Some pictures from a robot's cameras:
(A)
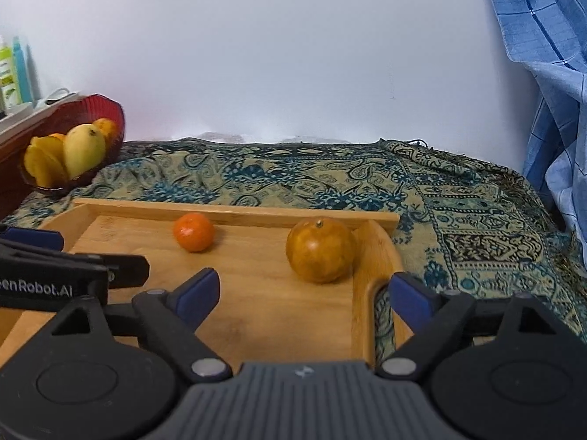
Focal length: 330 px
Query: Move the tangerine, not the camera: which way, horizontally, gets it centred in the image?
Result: Right
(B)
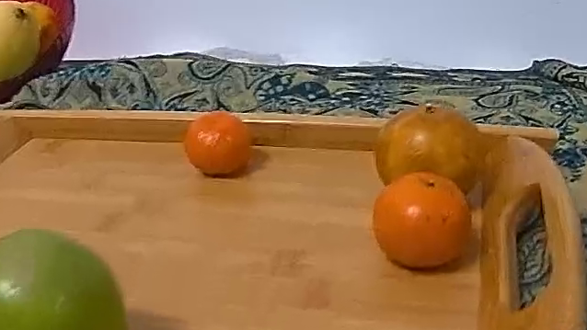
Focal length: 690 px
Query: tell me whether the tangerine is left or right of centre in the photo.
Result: Right
